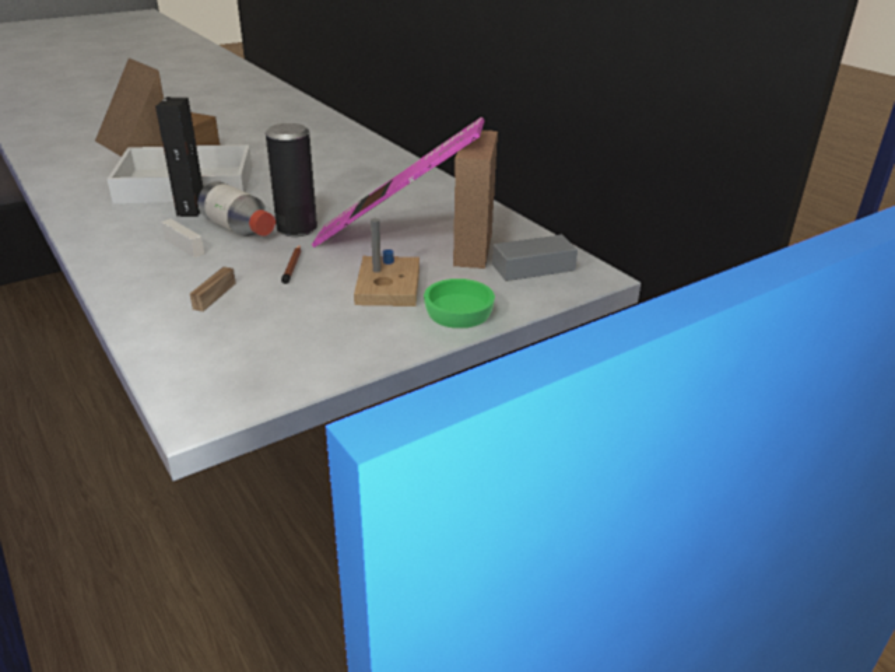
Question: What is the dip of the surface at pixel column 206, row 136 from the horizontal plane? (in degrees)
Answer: 90 deg

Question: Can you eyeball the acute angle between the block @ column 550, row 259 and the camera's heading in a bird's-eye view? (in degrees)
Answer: 71 deg

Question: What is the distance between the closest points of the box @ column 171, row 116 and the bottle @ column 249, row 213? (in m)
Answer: 0.023 metres

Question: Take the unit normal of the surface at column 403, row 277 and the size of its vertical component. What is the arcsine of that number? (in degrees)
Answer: 90 deg

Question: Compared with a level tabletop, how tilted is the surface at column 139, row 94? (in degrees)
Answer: 55 deg

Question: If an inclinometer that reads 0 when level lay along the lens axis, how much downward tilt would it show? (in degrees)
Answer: 33 deg

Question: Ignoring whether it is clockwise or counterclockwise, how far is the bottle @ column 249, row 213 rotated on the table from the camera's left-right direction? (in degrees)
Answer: 42 deg

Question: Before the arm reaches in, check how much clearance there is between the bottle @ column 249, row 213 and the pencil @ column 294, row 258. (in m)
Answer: 0.043 metres

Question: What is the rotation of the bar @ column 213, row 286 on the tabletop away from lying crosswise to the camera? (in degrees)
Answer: 72 deg

